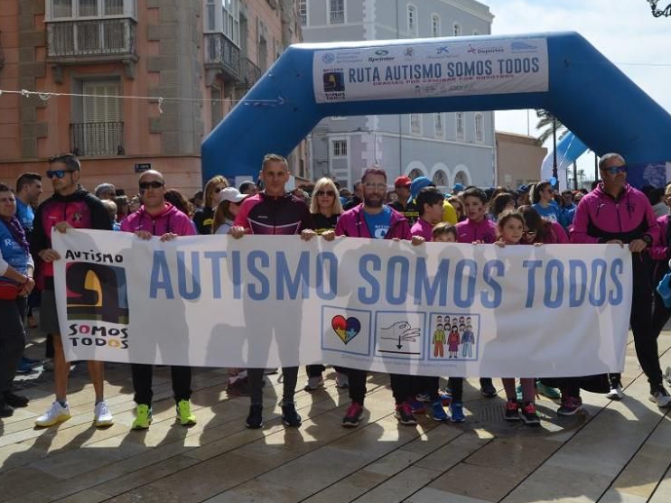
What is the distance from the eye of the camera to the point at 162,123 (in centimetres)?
2172

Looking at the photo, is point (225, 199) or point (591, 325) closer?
point (591, 325)

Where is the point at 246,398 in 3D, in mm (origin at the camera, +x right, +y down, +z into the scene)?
(-743, 1240, 6471)

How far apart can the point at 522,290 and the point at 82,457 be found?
3.20 metres

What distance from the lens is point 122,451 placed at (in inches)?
201

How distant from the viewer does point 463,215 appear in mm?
8224

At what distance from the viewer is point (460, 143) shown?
49.8 metres

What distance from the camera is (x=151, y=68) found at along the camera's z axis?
21.9 metres

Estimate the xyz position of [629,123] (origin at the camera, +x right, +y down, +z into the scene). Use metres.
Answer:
(4.75, -2.07, 12.01)

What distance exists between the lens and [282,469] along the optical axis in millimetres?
4692

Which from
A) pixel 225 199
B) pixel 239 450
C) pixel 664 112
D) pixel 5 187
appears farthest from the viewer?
pixel 664 112

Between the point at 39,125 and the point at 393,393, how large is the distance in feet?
63.2

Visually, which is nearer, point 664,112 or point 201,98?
point 664,112

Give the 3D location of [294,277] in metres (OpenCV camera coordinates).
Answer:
(-0.29, 0.19, 5.54)

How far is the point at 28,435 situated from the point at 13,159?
18591mm

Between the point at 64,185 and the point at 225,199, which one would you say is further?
the point at 225,199

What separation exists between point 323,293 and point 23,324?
2.52m

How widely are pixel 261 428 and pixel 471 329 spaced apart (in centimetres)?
168

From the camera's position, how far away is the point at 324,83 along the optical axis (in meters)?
13.0

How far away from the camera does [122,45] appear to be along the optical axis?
21421 millimetres

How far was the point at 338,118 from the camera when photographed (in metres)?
43.5

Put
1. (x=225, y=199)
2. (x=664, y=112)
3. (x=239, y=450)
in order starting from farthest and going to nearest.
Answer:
(x=664, y=112) → (x=225, y=199) → (x=239, y=450)

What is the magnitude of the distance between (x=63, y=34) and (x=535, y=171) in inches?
1795
